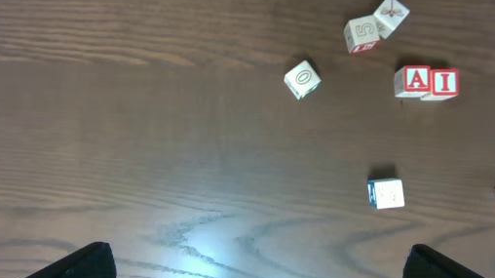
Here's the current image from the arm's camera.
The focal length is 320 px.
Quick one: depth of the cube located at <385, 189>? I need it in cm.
35.2 cm
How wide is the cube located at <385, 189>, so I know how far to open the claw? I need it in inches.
1.4 in
